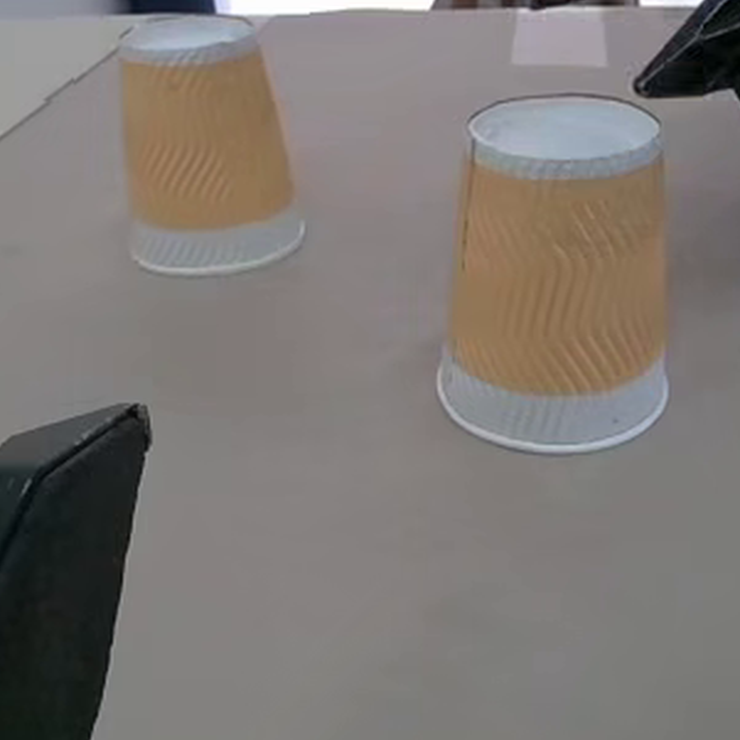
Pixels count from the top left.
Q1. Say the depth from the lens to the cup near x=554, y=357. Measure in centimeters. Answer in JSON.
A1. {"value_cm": 26.8}

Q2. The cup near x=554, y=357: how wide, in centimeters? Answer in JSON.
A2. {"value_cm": 5.8}

